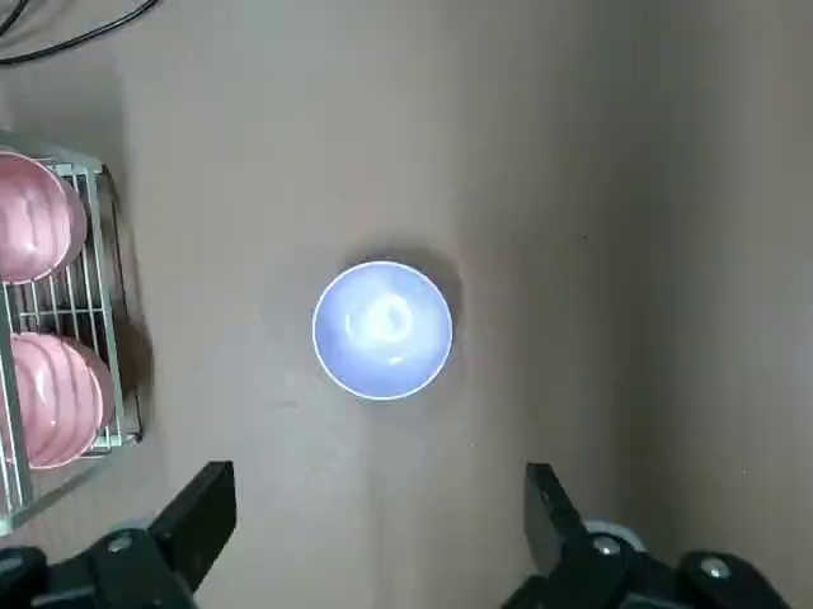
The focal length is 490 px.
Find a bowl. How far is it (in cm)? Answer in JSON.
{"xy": [382, 317], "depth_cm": 52.1}
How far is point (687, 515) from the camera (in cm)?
54.6
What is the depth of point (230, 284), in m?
0.529
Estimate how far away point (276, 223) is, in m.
0.523
